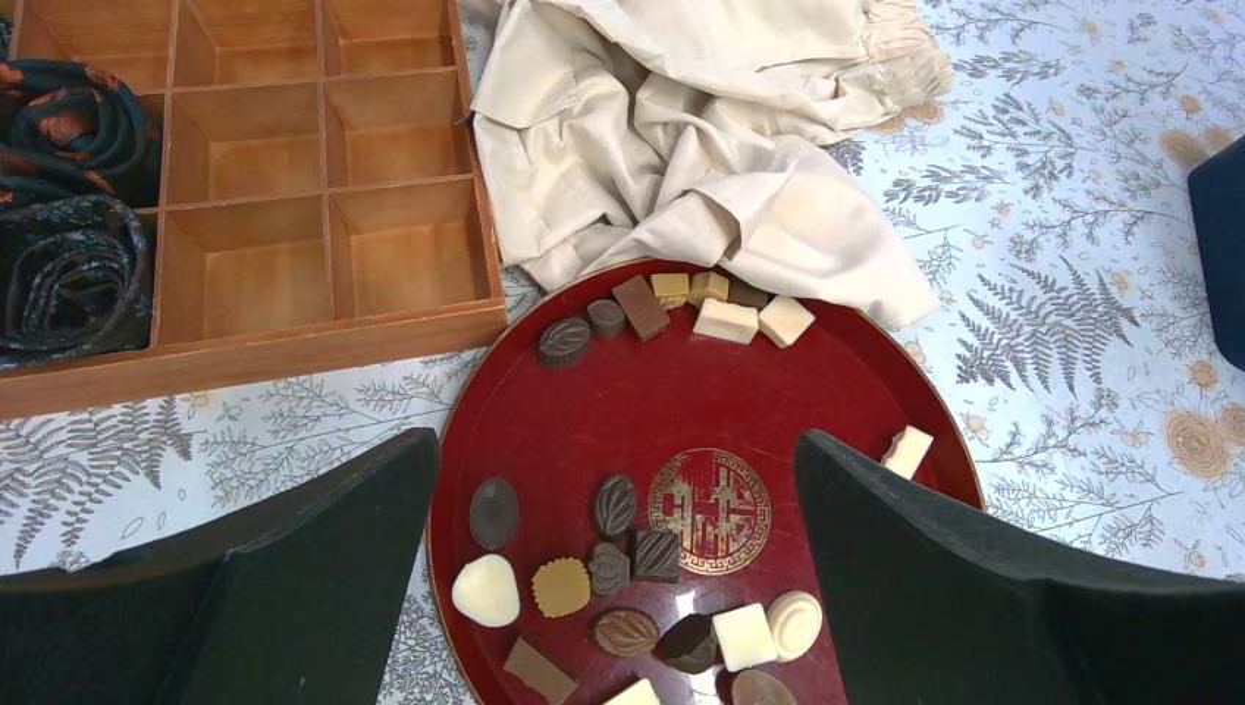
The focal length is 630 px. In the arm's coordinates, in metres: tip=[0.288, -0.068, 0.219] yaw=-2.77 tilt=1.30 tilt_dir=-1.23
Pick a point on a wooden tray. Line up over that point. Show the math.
Wooden tray: at (684, 410)
Where the gripper would land: (583, 551)
Gap right in the picture ≈ 0.057 m
Gap up in the picture ≈ 0.081 m
Picture right, in the arm's axes = (cos(yaw), sin(yaw)) = (cos(-2.77), sin(-2.77)) = (-0.932, -0.363)
Picture up, in the arm's axes = (-sin(yaw), cos(yaw)) = (0.363, -0.932)
Move = gap right × picture right + gap up × picture up = 0.057 × (-0.932, -0.363) + 0.081 × (0.363, -0.932) = (-0.024, -0.096) m
Goal = tip + move = (0.288, -0.068) + (-0.024, -0.096) = (0.264, -0.164) m
Length of the move = √((-0.024)² + (-0.096)²) = 0.099 m
Lined up already (within 0.02 m)? 0.099 ≥ 0.02, so no
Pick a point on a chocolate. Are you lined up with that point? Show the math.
Chocolate: at (495, 503)
Where the gripper would land: (583, 551)
Gap right in the picture ≈ -0.046 m
Gap up in the picture ≈ 0.021 m
Picture right, in the arm's axes = (cos(yaw), sin(yaw)) = (cos(-2.77), sin(-2.77)) = (-0.932, -0.363)
Picture up, in the arm's axes = (-sin(yaw), cos(yaw)) = (0.363, -0.932)
Move = gap right × picture right + gap up × picture up = -0.046 × (-0.932, -0.363) + 0.021 × (0.363, -0.932) = (0.050, -0.003) m
Goal = tip + move = (0.288, -0.068) + (0.050, -0.003) = (0.338, -0.071) m
Length of the move = √(0.050² + (-0.003)²) = 0.050 m
Lined up (within 0.02 m)? 0.050 ≥ 0.02, so no
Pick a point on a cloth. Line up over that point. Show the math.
Cloth: at (75, 248)
Where the gripper would land: (583, 551)
Gap right in the picture ≈ -0.271 m
Gap up in the picture ≈ 0.142 m
Picture right, in the arm's axes = (cos(yaw), sin(yaw)) = (cos(-2.77), sin(-2.77)) = (-0.932, -0.363)
Picture up, in the arm's axes = (-sin(yaw), cos(yaw)) = (0.363, -0.932)
Move = gap right × picture right + gap up × picture up = -0.271 × (-0.932, -0.363) + 0.142 × (0.363, -0.932) = (0.304, -0.034) m
Goal = tip + move = (0.288, -0.068) + (0.304, -0.034) = (0.592, -0.102) m
Length of the move = √(0.304² + (-0.034)²) = 0.306 m
Lined up already (within 0.02 m)? 0.306 ≥ 0.02, so no
